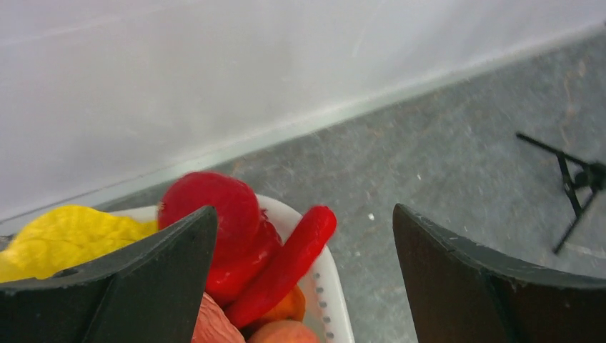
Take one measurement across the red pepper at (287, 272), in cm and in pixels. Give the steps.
Real span: about 2.7 cm
Edges: (272, 259), (298, 281)
Span in the image = sqrt((298 - 272)^2 + (281 - 259)^2) = 34 px
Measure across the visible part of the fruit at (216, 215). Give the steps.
Real span: about 7.0 cm
Edges: (171, 185), (252, 239)
Span in the image = sqrt((252 - 171)^2 + (239 - 185)^2) = 97 px
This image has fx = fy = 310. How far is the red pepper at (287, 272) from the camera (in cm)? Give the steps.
Depth = focal length * real span / span in the image = 310 * 2.7 / 34 = 24.6 cm
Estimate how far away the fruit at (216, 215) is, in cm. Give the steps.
Depth = focal length * real span / span in the image = 310 * 7.0 / 97 = 22.4 cm
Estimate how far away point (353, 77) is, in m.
0.440
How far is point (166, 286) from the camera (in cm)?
9.4
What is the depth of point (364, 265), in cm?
40.7
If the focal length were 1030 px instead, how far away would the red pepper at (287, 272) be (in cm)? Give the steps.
Depth = focal length * real span / span in the image = 1030 * 2.7 / 34 = 81.8 cm
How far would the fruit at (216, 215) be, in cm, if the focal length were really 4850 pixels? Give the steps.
Depth = focal length * real span / span in the image = 4850 * 7.0 / 97 = 350.0 cm
